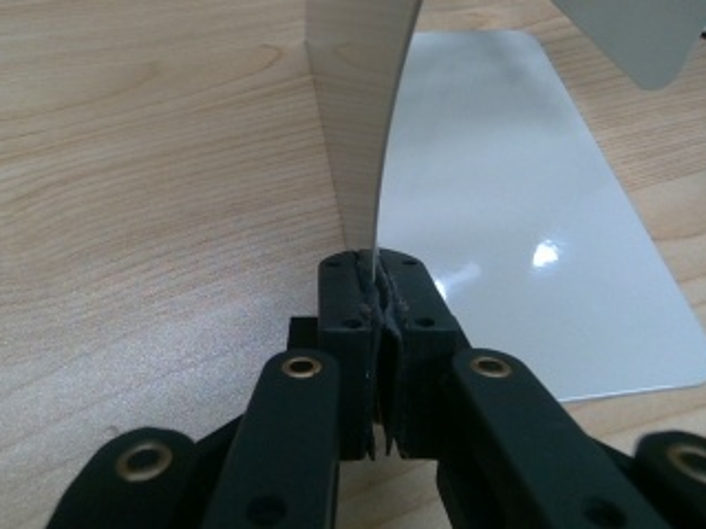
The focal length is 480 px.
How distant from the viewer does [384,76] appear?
0.082m

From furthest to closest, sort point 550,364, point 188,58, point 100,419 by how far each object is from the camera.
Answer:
point 188,58, point 550,364, point 100,419

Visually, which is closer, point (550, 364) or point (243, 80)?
point (550, 364)

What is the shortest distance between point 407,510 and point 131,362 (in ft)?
0.216

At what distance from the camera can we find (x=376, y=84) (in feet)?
0.283

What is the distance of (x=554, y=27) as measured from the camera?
0.634 ft

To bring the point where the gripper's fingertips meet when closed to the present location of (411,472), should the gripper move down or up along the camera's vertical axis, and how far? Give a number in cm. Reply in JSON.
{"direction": "down", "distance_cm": 3.5}

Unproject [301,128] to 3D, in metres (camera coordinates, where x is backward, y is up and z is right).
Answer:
(-0.147, 0.042, -0.016)

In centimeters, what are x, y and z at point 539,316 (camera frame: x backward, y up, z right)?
(-12.2, -1.3, 4.6)

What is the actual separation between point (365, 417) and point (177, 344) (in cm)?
5.1

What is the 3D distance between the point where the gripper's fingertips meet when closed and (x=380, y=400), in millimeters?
34

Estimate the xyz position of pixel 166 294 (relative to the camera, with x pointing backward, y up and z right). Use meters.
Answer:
(-0.112, -0.007, -0.045)

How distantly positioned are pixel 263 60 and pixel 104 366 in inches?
4.46

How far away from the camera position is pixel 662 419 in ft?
0.367

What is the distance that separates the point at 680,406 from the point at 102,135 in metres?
0.166

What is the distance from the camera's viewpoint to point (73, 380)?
0.324ft

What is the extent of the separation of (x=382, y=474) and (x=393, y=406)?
29 millimetres

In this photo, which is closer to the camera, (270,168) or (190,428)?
(190,428)

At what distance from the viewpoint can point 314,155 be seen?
142 millimetres

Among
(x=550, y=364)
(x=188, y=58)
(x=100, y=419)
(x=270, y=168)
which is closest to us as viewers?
(x=100, y=419)

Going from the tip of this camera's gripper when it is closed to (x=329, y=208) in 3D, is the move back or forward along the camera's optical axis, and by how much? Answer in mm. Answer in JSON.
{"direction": "forward", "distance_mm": 18}

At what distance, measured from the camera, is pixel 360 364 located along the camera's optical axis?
0.076 meters

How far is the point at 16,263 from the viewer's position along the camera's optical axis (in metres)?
0.111

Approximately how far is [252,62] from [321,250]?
79mm

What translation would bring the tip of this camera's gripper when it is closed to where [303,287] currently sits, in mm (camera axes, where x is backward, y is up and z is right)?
(-4, 2, -14)

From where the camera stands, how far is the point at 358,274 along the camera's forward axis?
9.3 cm

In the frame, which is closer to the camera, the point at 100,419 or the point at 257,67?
the point at 100,419
